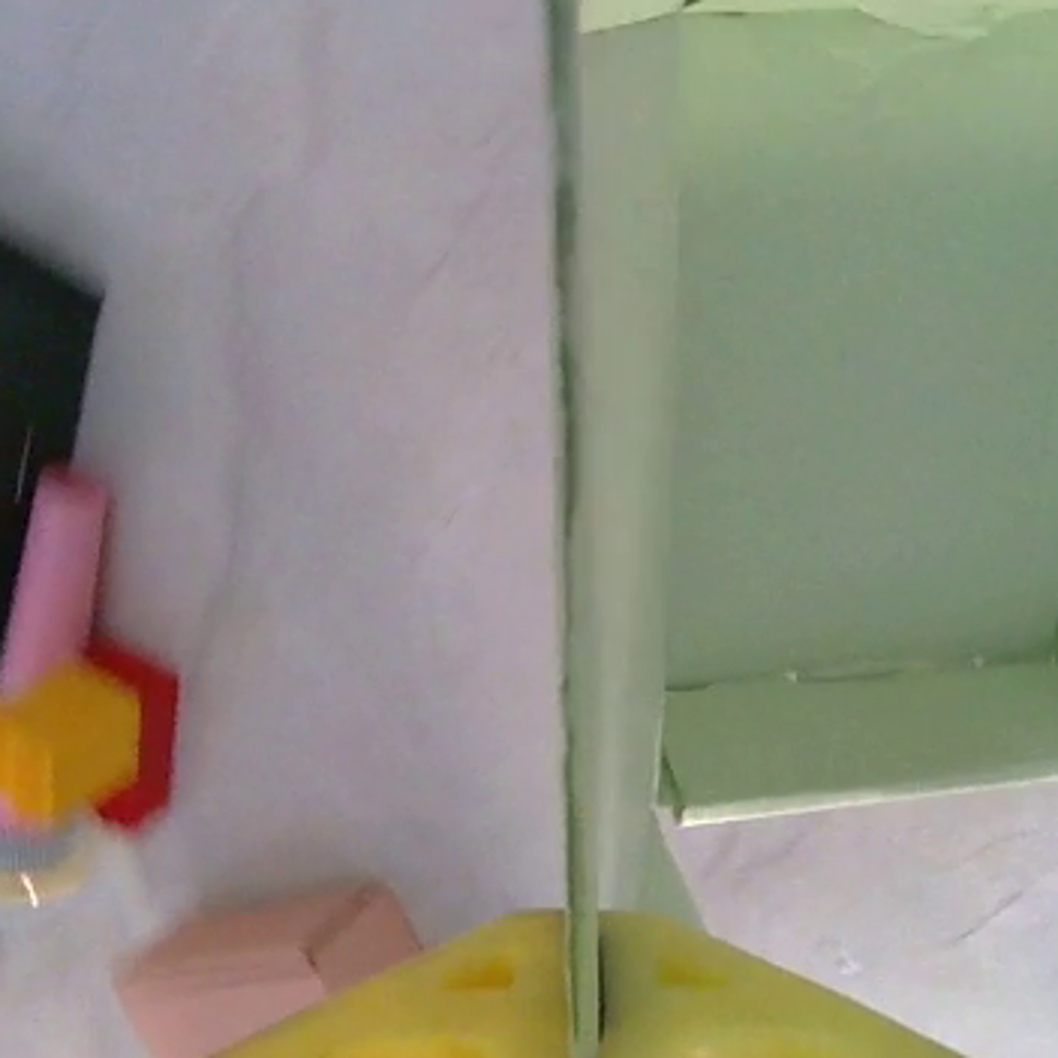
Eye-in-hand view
Q: Looking at this photo's reflection in a mirror, which side of the picture is the pale green paper box at (918, 235) on, left or right?
A: Left
Q: Assuming x increases rightward, does the pink tube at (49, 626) have a larger x-coordinate than the image's centre pixel?
A: No
